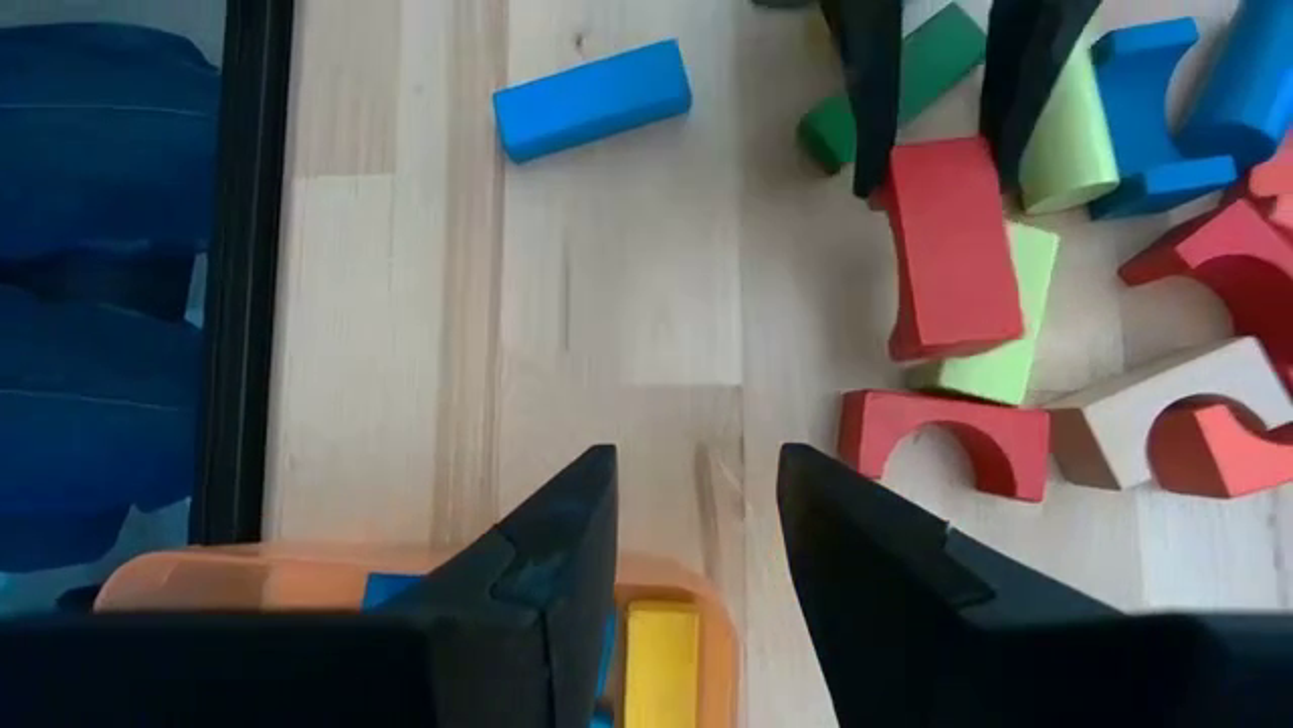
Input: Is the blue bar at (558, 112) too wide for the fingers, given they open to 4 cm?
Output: No.
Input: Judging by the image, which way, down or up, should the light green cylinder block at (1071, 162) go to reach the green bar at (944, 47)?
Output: Up.
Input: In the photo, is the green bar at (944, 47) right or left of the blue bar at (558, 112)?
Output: Right.
